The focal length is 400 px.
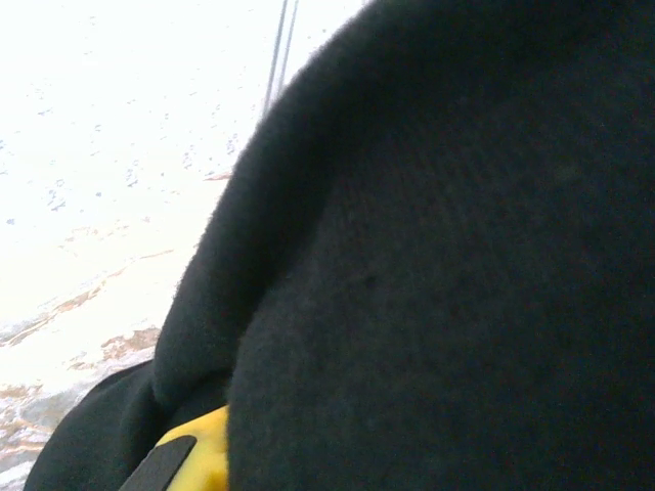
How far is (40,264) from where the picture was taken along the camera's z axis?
46.3 cm

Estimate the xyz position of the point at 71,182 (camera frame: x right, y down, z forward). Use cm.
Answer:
(-34.8, -8.5, 52.9)

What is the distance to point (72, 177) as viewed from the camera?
1.726 feet

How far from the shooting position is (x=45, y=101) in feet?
1.491

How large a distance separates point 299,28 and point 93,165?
0.438m

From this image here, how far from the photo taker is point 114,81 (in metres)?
0.515

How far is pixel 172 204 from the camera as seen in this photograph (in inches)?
24.97

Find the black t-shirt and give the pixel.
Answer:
(441,255)

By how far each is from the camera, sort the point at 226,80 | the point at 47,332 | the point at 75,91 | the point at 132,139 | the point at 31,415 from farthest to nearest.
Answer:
the point at 226,80, the point at 132,139, the point at 75,91, the point at 47,332, the point at 31,415

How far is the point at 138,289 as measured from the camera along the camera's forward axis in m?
0.473

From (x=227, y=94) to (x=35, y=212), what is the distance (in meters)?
0.364

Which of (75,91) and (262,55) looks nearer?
(75,91)

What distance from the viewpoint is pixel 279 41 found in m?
0.744

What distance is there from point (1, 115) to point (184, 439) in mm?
517

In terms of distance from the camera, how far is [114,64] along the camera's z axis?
1.655 ft

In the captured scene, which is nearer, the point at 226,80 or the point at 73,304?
the point at 73,304

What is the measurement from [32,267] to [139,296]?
0.125 metres

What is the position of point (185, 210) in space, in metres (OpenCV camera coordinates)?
(-0.230, -0.056, 0.628)
